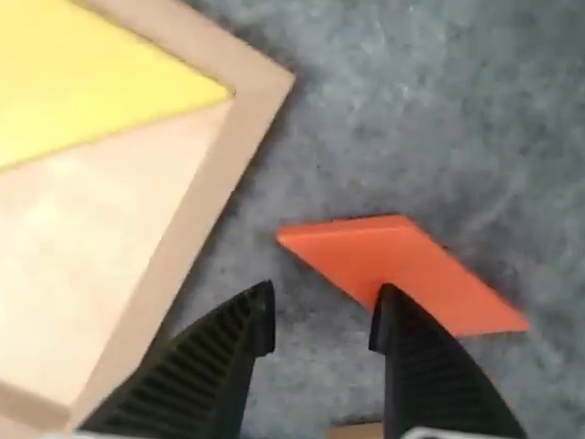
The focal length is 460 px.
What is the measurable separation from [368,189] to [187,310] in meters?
0.060

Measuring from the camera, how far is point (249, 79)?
10.6 centimetres

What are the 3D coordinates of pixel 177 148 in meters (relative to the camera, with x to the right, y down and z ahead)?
(-0.028, -0.017, 0.114)

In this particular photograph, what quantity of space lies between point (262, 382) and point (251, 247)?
0.042 metres

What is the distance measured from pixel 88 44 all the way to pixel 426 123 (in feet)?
0.265

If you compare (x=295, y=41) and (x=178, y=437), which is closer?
(x=178, y=437)

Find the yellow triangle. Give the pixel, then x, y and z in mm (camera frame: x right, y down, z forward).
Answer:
[66,81], at (-49, -30, 103)

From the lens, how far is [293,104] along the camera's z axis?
0.115 metres

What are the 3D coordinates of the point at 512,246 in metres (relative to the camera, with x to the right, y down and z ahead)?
(0.062, 0.008, 0.128)

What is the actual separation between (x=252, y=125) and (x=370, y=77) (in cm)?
3.2

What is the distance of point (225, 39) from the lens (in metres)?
0.103

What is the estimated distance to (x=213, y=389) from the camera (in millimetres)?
87

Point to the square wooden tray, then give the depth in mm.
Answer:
(183,235), 115 mm

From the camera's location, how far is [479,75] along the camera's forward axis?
115mm

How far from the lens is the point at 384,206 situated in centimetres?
12.3

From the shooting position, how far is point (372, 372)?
136 mm

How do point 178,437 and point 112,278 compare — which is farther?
point 112,278

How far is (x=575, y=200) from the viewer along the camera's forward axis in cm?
12.5

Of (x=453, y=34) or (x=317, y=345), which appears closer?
(x=453, y=34)
